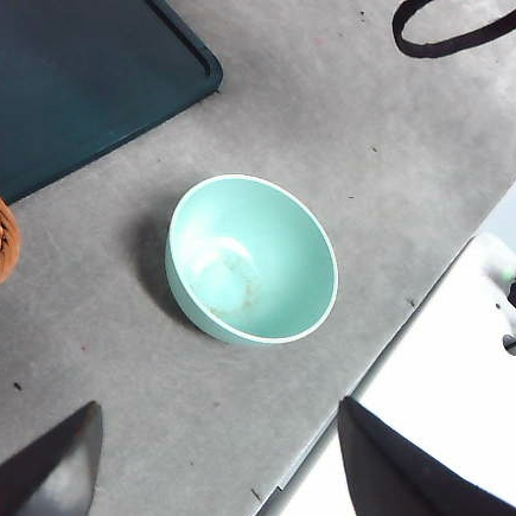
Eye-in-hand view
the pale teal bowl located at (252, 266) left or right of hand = right
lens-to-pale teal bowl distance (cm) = 40
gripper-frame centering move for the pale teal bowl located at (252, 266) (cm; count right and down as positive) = [2, 6]
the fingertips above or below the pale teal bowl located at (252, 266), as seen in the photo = below
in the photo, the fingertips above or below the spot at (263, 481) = above
